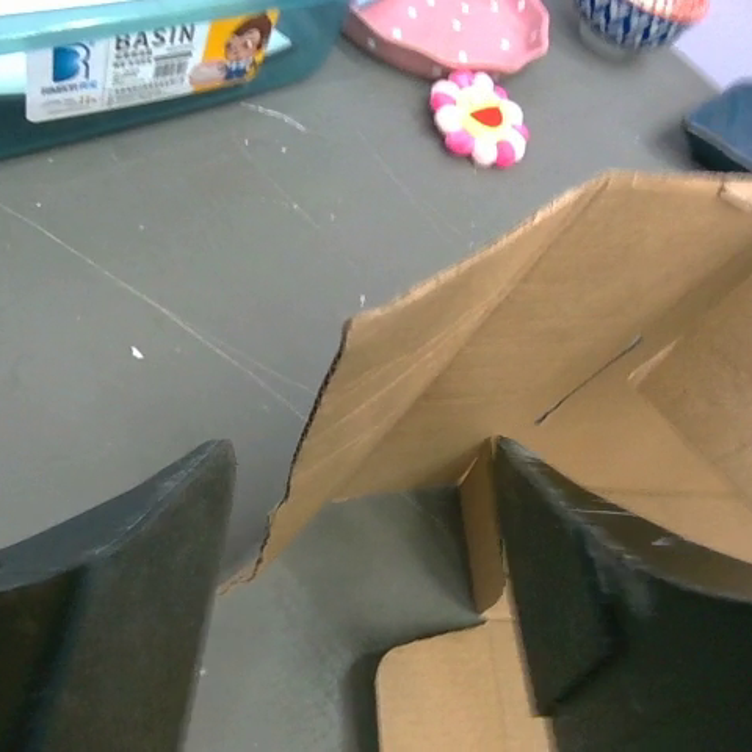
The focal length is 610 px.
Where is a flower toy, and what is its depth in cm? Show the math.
Location: (480, 124)
Endpoints: (458, 70), (500, 166)
Apparent size = √((500 - 458)² + (166 - 70)²) = 105 px
Actual size ≈ 7.1 cm
Depth = focal length × actual size / apparent size = 610 × 7.1 / 105 = 41.2 cm
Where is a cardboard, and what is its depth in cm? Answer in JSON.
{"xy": [657, 312], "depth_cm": 16.3}
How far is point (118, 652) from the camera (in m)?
0.077
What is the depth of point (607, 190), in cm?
11.3
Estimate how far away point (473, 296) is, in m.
0.122
